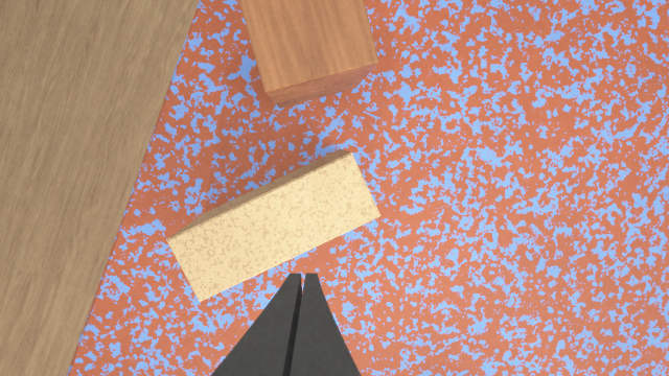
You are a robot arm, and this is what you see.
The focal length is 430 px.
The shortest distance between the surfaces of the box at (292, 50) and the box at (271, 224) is 1.2 inches.
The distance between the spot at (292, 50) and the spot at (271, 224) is 2.7 inches.
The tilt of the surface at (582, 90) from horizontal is 0°.
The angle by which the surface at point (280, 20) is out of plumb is 90°.
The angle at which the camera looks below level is 83°.
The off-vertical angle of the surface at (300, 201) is 90°.
